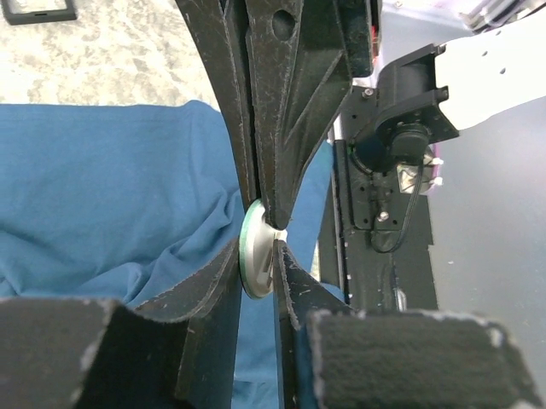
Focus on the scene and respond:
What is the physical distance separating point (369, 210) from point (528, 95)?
190 mm

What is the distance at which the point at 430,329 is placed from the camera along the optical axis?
3.2cm

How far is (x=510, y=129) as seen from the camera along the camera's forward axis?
20.25 inches

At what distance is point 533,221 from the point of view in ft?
1.550

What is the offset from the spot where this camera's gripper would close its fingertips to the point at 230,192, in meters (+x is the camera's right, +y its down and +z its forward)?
(-0.038, -0.033, 0.210)

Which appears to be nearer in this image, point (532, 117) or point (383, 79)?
point (383, 79)

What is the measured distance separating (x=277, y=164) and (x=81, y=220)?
273 mm

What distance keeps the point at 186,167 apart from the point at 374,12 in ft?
0.878

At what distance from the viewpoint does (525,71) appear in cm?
24.4

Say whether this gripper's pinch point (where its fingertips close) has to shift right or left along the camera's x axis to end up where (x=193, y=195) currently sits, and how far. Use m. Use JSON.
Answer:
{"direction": "left", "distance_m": 0.078}

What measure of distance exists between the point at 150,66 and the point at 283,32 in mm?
343

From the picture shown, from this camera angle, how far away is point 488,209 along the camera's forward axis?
1.502 ft

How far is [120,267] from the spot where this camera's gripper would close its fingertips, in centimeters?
18.3

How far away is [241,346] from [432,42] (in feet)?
1.754

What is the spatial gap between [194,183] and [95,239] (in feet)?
0.362

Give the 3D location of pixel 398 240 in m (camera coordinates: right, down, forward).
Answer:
(0.143, 0.038, 0.374)

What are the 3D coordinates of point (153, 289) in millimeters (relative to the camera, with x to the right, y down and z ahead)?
(-80, 56, 225)

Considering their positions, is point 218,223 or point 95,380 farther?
point 218,223

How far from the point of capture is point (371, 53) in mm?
142

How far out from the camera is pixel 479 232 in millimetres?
443

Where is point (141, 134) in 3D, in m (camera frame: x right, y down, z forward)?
(-0.143, -0.079, 0.364)

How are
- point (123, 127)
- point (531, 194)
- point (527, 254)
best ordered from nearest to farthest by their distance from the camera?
point (123, 127) → point (527, 254) → point (531, 194)

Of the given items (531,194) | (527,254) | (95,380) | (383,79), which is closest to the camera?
(95,380)

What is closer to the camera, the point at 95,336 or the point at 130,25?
the point at 95,336

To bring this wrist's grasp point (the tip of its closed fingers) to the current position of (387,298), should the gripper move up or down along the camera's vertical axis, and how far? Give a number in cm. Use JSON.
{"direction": "down", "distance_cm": 8.8}

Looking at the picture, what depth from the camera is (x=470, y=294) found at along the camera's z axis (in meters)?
0.412

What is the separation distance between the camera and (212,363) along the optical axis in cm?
7.3
